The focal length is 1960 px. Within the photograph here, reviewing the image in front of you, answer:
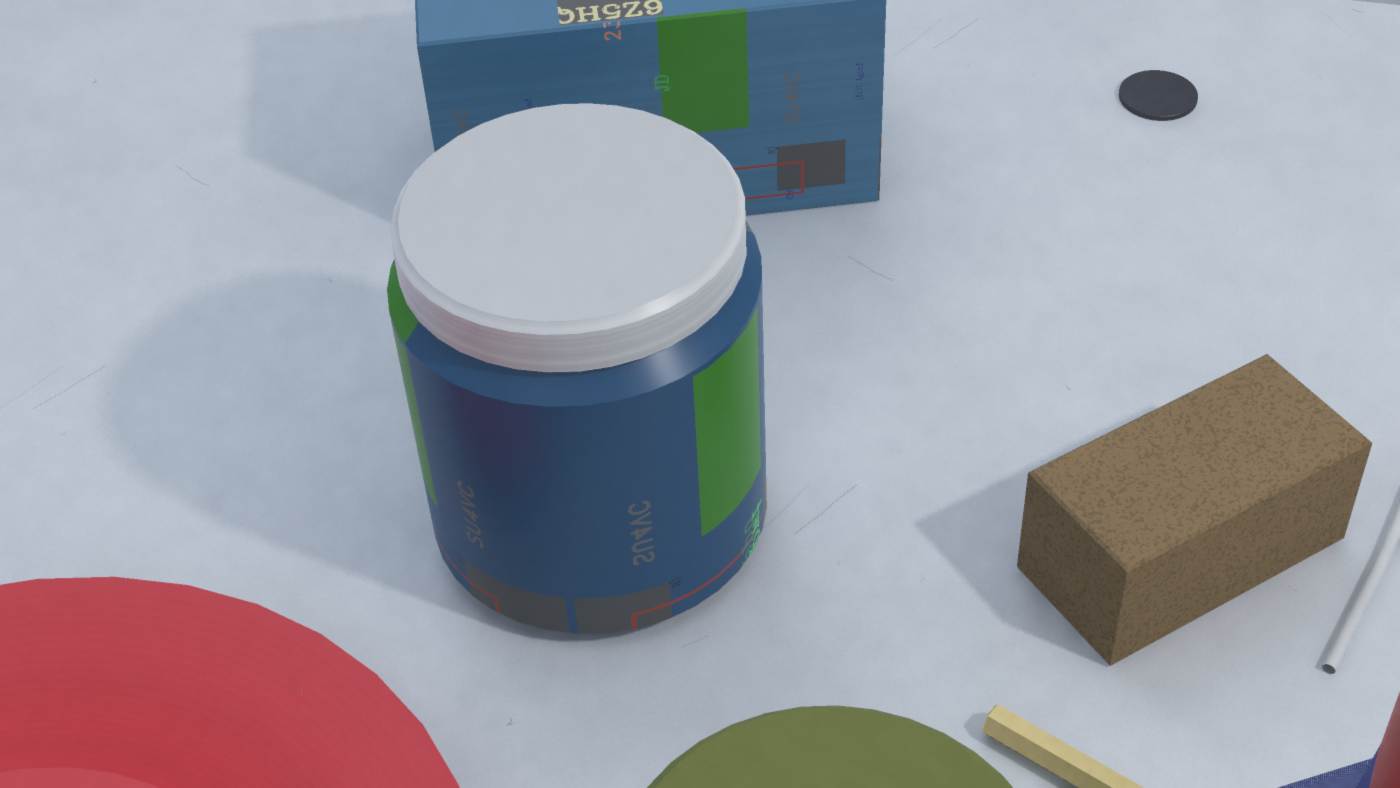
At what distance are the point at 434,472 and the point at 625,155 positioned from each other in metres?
0.09

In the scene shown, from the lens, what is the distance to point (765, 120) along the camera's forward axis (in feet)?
1.87

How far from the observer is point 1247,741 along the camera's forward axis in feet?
1.50

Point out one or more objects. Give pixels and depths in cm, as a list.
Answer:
- coin [1158,95]: 62.7 cm
- box [1189,506]: 45.9 cm

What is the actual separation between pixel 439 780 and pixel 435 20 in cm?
21.9

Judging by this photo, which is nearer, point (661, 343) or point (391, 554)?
point (661, 343)

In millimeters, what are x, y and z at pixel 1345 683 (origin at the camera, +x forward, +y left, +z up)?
(467, -153, -69)

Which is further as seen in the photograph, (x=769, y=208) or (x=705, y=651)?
(x=769, y=208)

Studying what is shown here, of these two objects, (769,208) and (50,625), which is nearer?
(50,625)

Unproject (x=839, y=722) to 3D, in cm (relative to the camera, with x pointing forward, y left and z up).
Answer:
(32.7, -2.3, -5.5)

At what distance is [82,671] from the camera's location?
0.47 metres

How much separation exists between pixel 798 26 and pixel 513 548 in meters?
0.18

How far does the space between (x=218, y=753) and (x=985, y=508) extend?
201 millimetres

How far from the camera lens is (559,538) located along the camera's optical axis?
0.45m

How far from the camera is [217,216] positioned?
1.987 feet

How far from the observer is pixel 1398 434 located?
20.57 inches

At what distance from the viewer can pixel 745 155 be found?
579 mm

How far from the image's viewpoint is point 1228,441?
473 mm
